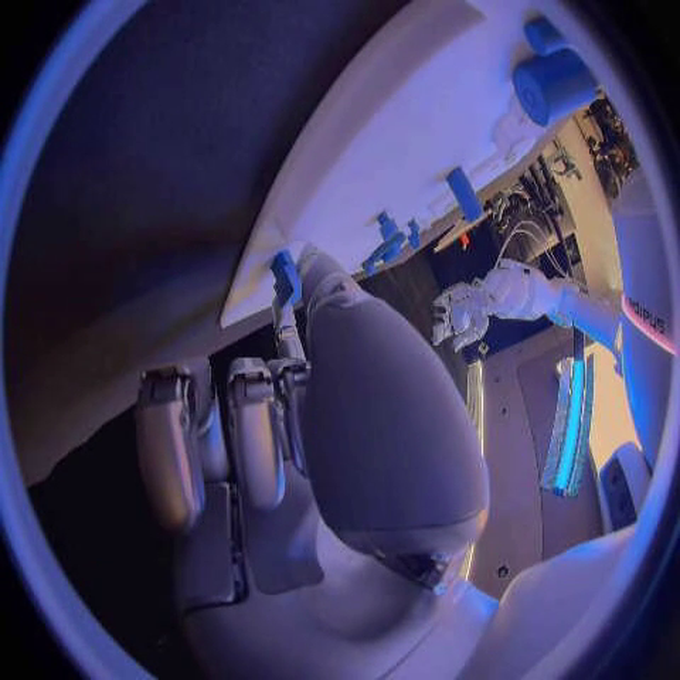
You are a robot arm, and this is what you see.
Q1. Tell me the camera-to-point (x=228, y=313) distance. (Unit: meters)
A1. 0.147

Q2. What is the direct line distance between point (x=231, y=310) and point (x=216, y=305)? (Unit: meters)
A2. 0.015

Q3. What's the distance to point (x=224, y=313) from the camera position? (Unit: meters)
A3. 0.145

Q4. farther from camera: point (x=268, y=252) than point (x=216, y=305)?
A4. no

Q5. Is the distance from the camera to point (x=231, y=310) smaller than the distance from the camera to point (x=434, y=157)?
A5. no

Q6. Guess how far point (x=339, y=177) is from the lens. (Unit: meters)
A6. 0.068

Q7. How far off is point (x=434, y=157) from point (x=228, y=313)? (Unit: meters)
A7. 0.174

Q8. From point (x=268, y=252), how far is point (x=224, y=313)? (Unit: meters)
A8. 0.065

